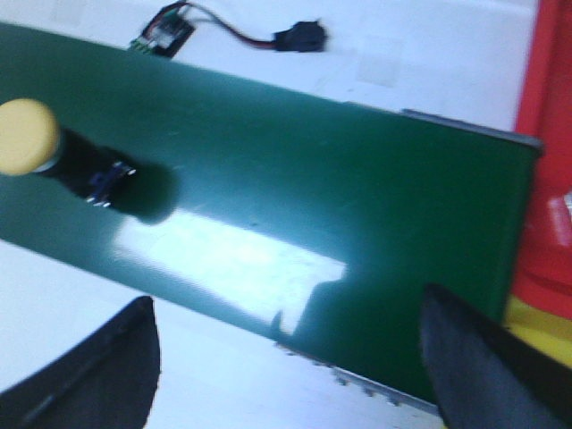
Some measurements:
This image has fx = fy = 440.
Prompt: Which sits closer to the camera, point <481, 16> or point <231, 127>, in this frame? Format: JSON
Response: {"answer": "point <231, 127>"}

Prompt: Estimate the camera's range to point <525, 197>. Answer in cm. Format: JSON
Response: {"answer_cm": 24.1}

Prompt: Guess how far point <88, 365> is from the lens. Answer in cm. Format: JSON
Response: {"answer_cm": 8.1}

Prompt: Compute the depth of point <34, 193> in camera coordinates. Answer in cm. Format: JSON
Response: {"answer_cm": 28.0}

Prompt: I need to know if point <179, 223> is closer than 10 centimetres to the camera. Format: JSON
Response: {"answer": false}

